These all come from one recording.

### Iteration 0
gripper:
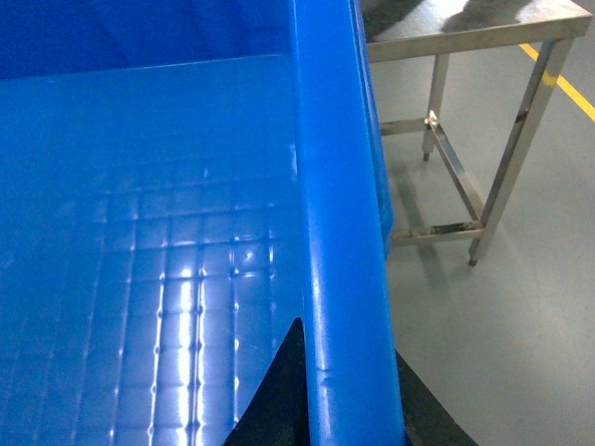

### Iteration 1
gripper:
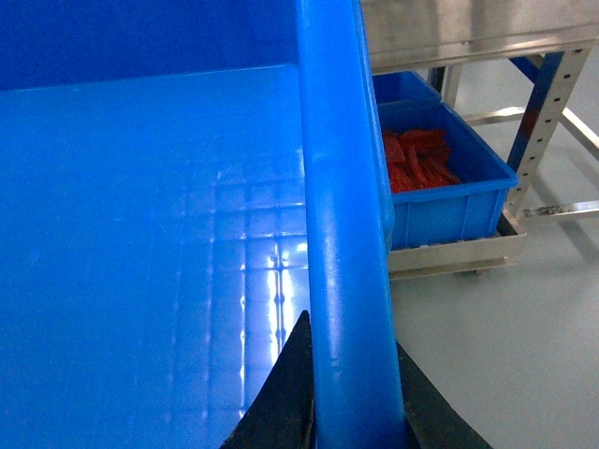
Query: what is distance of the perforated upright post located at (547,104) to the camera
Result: Roughly 78.5 cm.
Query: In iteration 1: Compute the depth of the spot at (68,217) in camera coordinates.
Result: Estimated at 26.0 cm.
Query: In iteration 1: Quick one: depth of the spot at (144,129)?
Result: About 27.9 cm.
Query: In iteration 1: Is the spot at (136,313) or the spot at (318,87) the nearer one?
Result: The spot at (318,87), it seems.
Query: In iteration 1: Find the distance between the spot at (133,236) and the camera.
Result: It's roughly 25.6 cm from the lens.
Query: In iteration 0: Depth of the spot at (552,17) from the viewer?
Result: Approximately 77.8 cm.
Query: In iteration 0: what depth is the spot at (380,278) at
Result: 7.5 cm, roughly.
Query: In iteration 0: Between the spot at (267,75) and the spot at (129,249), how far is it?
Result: Estimated: 15.4 cm.
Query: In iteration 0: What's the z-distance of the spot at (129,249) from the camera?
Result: Close to 25.1 cm.
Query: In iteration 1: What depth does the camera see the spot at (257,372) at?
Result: 20.9 cm or so.
